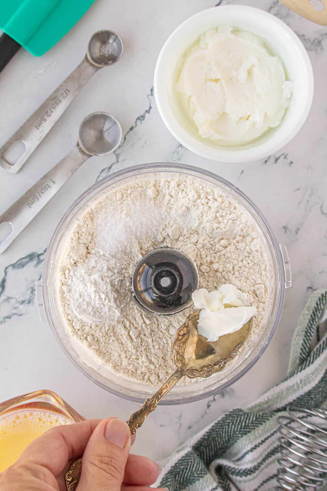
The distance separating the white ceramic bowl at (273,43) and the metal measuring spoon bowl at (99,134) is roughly 13 cm.
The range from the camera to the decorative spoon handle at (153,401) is 34 cm.
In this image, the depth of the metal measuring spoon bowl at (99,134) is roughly 40 cm.
